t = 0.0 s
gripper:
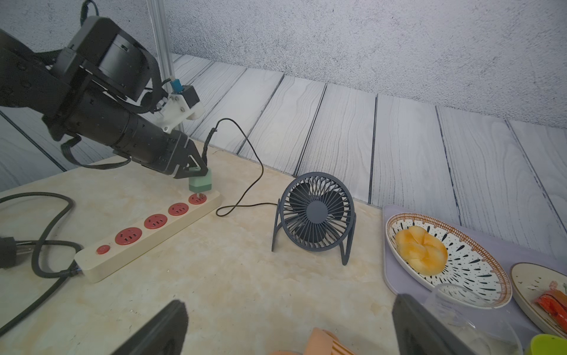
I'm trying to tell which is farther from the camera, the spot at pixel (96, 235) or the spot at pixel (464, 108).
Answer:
The spot at pixel (464, 108).
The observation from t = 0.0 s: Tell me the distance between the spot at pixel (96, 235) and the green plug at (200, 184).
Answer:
Around 194 millimeters, point to point.
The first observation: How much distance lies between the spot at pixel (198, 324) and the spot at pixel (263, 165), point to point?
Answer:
Around 426 millimeters, point to point.
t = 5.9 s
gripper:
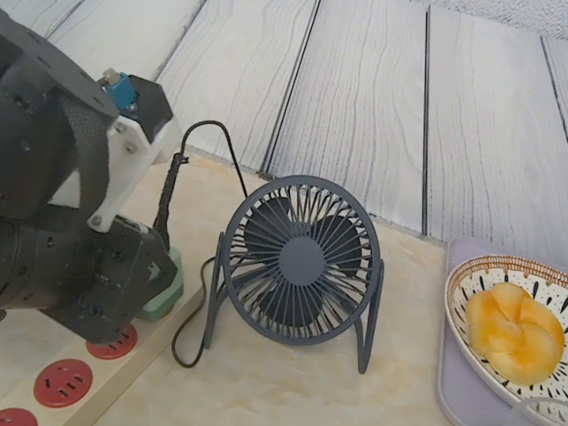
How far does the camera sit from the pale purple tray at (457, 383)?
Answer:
415 millimeters or so.
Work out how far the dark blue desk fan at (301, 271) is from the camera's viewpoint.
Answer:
Looks like 387 millimeters.
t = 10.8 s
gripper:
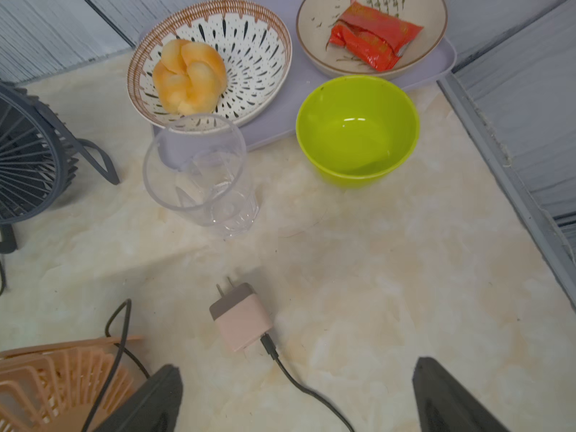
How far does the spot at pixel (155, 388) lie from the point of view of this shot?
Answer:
Depth: 77 millimeters.
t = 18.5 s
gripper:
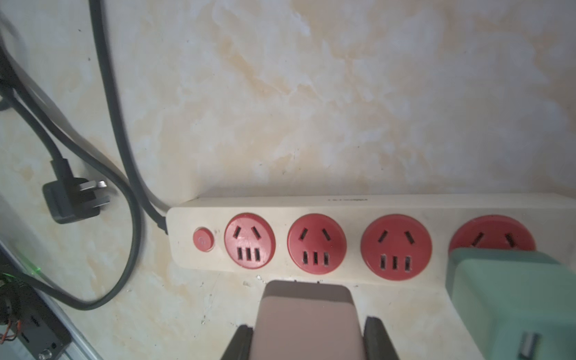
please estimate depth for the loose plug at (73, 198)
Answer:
The camera is 201 millimeters from the loose plug at (73, 198).
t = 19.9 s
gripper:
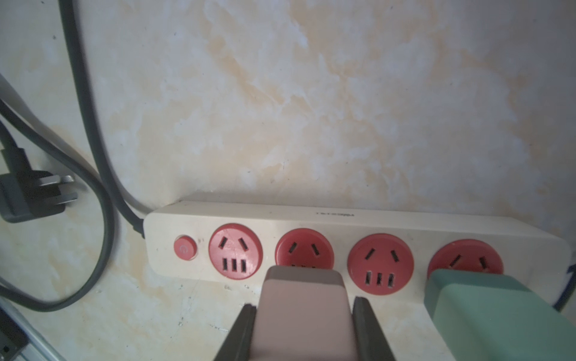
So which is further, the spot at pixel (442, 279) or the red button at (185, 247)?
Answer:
I think the red button at (185, 247).
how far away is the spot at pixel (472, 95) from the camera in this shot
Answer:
Roughly 120 millimeters from the viewpoint.
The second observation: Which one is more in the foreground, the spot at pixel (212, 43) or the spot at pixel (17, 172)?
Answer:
The spot at pixel (17, 172).
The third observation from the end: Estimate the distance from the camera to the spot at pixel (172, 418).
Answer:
The depth is 84 millimeters.
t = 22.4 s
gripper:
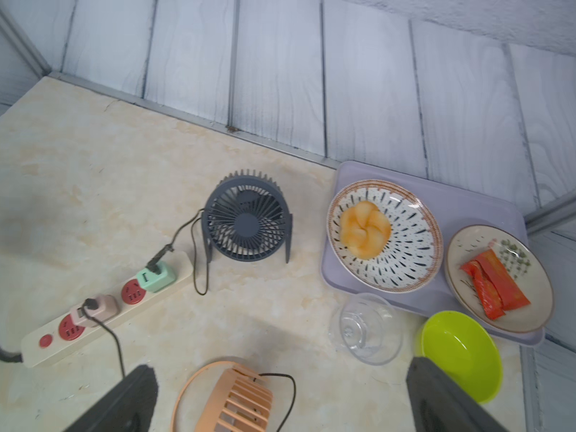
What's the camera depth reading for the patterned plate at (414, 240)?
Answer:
Roughly 462 millimeters from the viewpoint.
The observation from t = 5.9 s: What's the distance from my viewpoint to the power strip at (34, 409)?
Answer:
Around 344 millimeters.
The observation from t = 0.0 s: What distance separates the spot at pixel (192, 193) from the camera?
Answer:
Somewhere near 473 millimeters.
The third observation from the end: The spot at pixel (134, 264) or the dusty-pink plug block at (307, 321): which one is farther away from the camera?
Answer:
The spot at pixel (134, 264) is deeper.
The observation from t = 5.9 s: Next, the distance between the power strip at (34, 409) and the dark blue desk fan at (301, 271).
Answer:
Roughly 204 millimeters in a straight line.
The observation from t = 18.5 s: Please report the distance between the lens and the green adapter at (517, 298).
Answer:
Estimated at 87 millimeters.
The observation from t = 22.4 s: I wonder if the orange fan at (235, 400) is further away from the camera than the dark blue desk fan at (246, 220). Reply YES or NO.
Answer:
NO
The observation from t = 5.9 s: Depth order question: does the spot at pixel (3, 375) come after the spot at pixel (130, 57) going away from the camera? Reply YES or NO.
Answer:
NO
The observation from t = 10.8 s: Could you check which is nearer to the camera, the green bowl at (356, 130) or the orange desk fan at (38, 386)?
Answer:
It looks like the orange desk fan is nearer.
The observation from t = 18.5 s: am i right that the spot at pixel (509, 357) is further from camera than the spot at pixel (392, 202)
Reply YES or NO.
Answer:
NO
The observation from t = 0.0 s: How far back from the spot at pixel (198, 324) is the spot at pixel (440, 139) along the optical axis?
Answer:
About 218 millimeters.
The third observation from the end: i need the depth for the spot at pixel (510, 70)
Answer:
Estimated at 132 millimeters.
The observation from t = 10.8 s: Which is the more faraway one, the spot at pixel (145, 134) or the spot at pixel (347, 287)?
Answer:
the spot at pixel (145, 134)
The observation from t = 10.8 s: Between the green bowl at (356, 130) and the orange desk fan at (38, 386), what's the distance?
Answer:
Around 316 millimeters, point to point.
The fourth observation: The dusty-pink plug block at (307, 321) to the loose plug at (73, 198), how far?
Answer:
Somewhere around 232 millimeters.
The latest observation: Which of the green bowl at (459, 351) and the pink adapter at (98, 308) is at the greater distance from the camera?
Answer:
Looks like the green bowl.
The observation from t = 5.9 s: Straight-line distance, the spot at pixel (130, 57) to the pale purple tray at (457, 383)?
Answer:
Around 562 millimeters.
